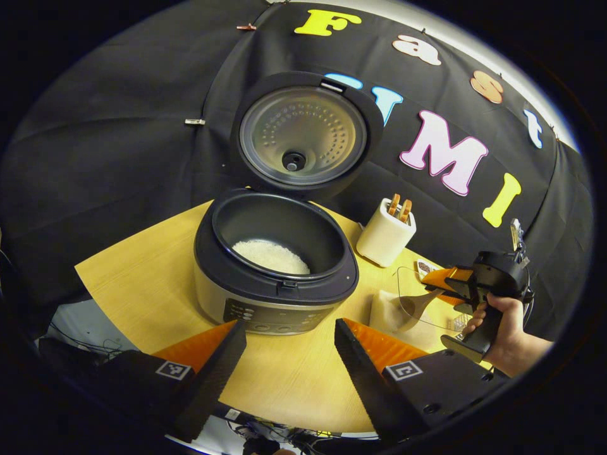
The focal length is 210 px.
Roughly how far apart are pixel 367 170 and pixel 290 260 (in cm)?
55.2

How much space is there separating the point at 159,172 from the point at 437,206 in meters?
1.167

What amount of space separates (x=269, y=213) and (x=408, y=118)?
69.4 cm

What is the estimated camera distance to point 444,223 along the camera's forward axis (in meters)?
0.701

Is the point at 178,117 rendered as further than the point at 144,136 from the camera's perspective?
Yes

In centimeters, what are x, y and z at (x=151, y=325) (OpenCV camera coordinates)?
(-22.1, 16.2, 19.9)

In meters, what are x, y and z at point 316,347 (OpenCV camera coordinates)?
(0.025, 0.226, 0.279)

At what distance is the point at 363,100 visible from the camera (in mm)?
218

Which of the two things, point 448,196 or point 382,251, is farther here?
point 448,196

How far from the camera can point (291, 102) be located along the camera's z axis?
0.235 metres

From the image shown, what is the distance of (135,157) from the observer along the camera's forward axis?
20.29 inches

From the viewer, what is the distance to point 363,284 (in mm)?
477

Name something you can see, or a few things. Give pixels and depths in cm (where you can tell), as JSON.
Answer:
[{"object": "spoon", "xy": [417, 303]}, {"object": "rice cooker", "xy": [272, 284], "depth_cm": 20.0}, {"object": "pot", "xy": [270, 256], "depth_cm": 36.4}]

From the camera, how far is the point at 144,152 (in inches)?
21.45

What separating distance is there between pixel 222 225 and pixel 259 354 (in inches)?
8.93

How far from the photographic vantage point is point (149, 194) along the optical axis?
2.195ft

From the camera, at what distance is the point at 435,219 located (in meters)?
0.711

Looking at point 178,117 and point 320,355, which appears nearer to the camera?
point 320,355
